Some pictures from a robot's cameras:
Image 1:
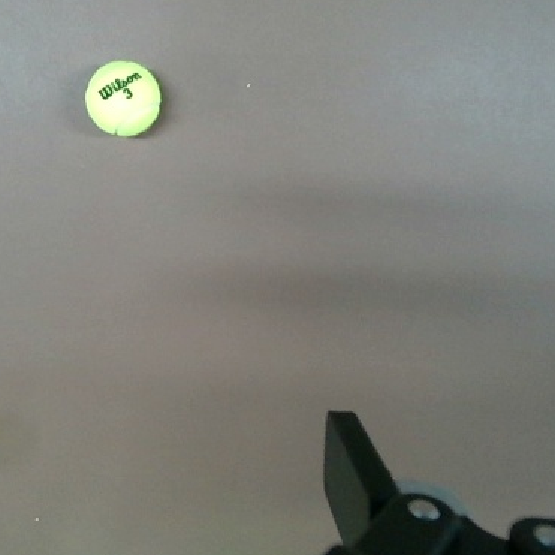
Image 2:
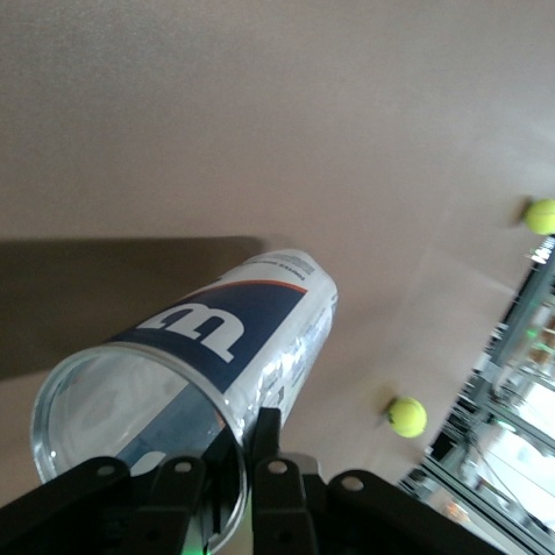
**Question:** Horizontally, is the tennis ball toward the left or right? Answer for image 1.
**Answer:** Left

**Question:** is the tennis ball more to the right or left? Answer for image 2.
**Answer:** Right

